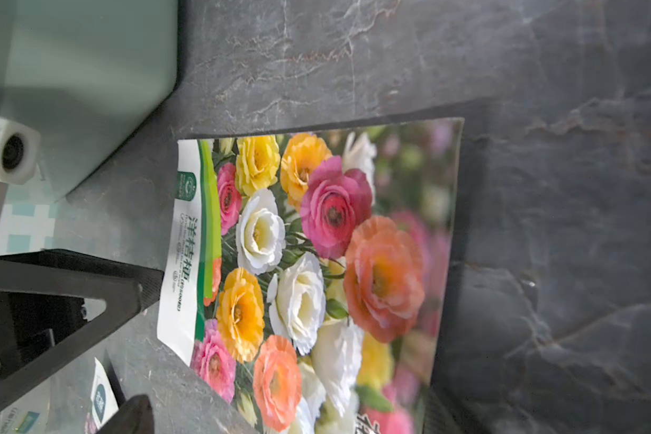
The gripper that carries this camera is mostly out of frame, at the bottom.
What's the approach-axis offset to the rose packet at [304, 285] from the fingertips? Around 52 millimetres to go.
